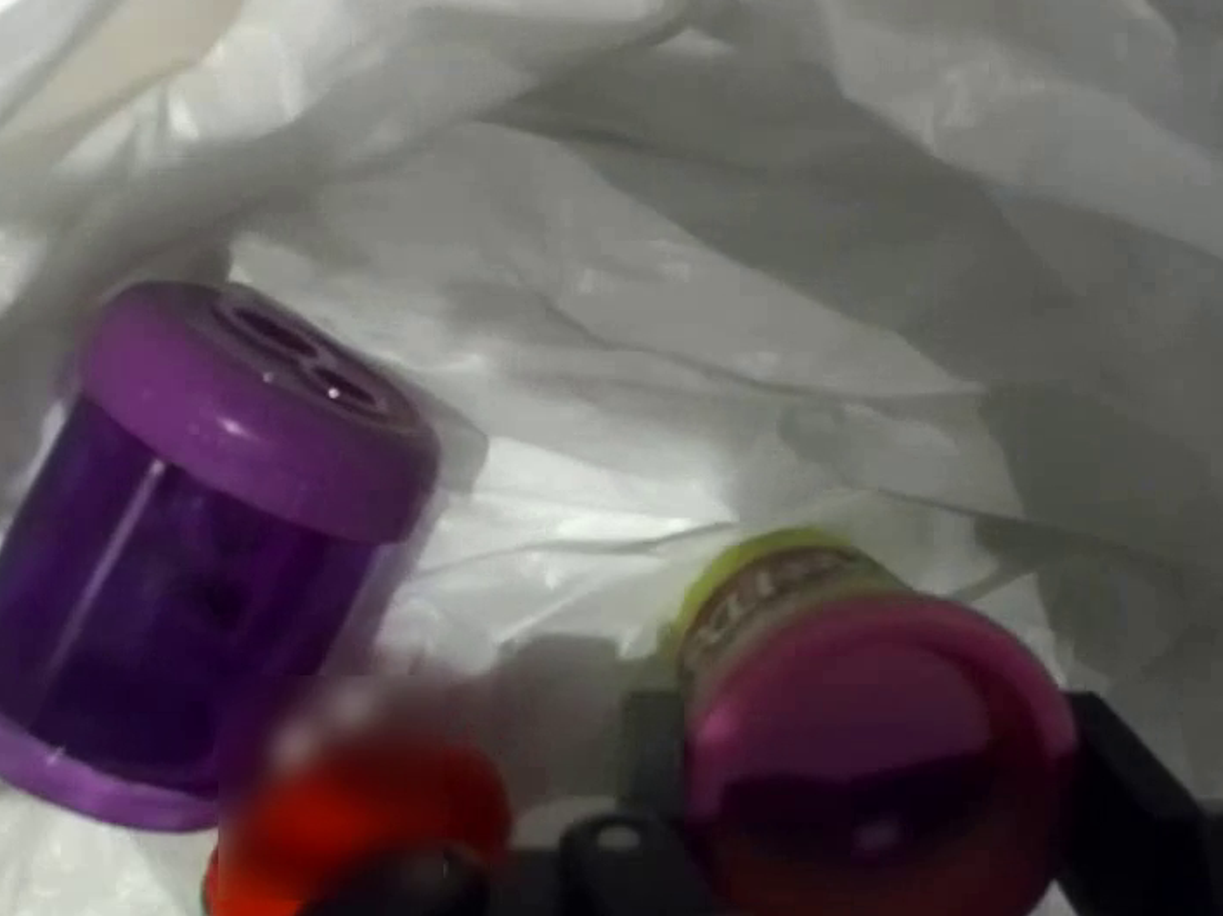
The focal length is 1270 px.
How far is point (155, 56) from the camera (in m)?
0.122
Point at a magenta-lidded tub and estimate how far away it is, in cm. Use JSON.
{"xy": [224, 497], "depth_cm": 14.9}
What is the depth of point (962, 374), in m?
0.184
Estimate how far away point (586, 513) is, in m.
0.194
